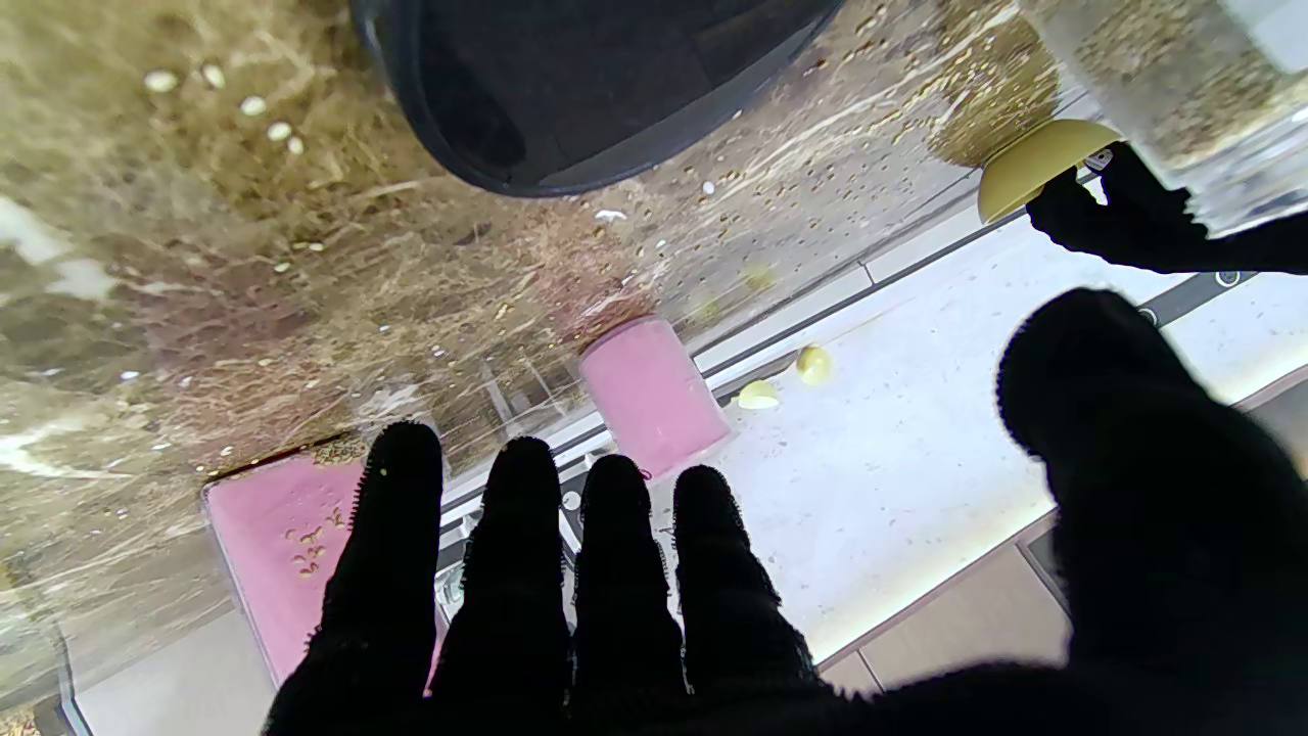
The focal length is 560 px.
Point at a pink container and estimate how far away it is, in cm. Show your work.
Position in the image: (651, 395)
Opposite edges: (606, 422), (698, 371)
Apparent span = sqrt((698 - 606)**2 + (422 - 371)**2) = 105 px
True span ~ 5.6 cm
Distance = focal length * true span / apparent span = 560 * 5.6 / 105 = 29.9 cm
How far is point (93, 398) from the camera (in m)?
0.120
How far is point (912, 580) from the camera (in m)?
0.626
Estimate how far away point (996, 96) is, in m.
0.267
